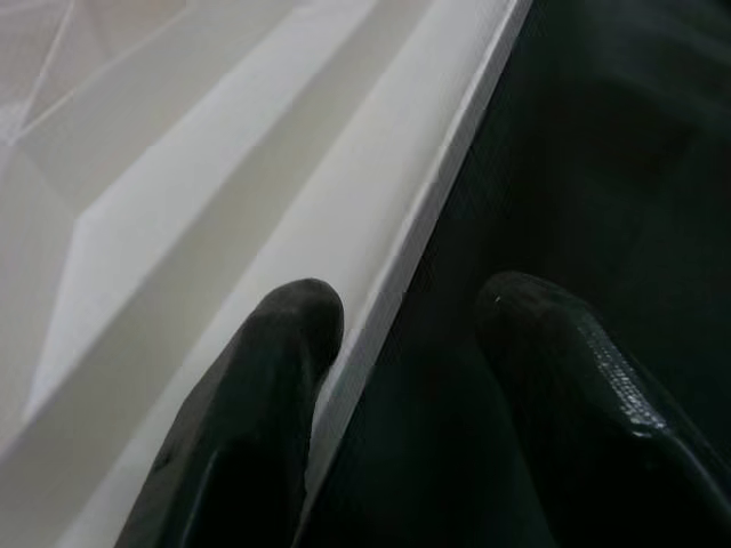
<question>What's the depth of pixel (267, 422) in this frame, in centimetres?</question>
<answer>6.1</answer>
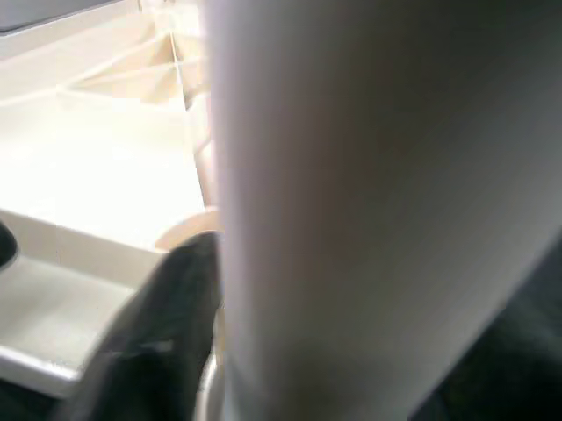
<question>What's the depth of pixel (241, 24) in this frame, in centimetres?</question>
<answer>4.2</answer>
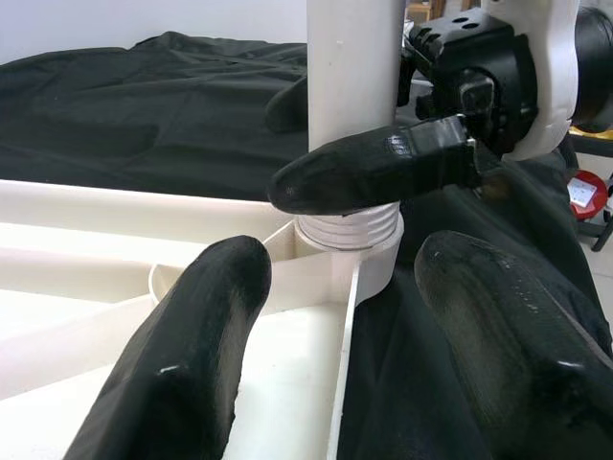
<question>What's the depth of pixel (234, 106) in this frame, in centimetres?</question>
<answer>38.2</answer>
